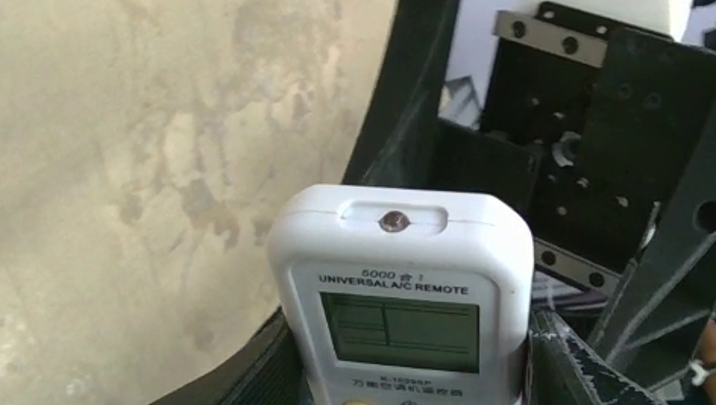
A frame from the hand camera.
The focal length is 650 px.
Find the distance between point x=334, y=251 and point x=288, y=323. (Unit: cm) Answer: The distance is about 2.6 cm.
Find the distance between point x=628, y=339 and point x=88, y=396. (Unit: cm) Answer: The distance is about 23.8 cm.
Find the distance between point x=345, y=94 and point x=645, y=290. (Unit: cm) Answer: The distance is about 39.2 cm.
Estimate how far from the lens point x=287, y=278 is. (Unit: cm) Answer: The depth is 12.1 cm.
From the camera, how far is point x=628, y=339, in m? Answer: Maybe 0.180 m.
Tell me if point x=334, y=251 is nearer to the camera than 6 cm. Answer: no
